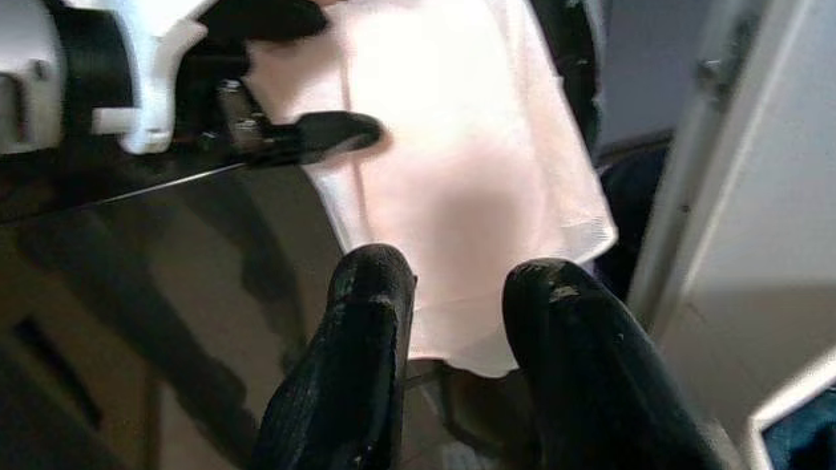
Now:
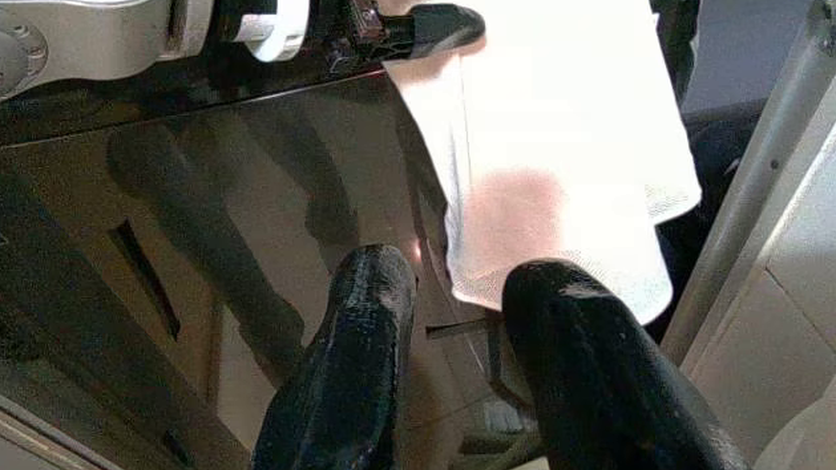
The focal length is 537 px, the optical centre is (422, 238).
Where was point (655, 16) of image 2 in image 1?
[560, 78]
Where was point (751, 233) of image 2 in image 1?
[672, 270]
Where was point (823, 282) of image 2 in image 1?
[736, 316]
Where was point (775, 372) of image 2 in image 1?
[706, 402]
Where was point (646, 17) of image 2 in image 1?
[551, 81]
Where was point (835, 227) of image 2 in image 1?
[740, 266]
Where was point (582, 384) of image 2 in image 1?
on the gripper
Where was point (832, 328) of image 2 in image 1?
[749, 360]
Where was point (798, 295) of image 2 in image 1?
[717, 329]
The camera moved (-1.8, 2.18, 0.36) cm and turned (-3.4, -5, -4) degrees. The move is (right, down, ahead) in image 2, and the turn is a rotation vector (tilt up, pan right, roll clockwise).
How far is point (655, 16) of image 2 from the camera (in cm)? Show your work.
Same point in image 1: (560, 78)
Lens distortion: small
Corrected for the turn = (560, 78) rotated by (3.4, 5, 4) degrees = (627, 50)
Shift in y = 50 - 16 = 34 px
Pixels from centre = 50 - 238 = -188 px
Depth = (focal length * move down - pixels from centre * move ahead) / shift = (537 * 2.18 - (-188) * 0.36) / 34 = (1170.66 - (-67.68)) / 34 = 1238.34 / 34 = 36.4 cm
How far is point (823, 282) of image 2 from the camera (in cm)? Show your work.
Same point in image 1: (736, 316)
Lens distortion: small
Corrected for the turn = (736, 316) rotated by (3.4, 5, 4) degrees = (794, 312)
Shift in y = 312 - 282 = 30 px
Pixels from centre = 312 - 238 = 74 px
Depth = (focal length * move down - pixels from centre * move ahead) / shift = (537 * 2.18 - 74 * 0.36) / 30 = (1170.66 - 26.64) / 30 = 1144.02 / 30 = 38.1 cm
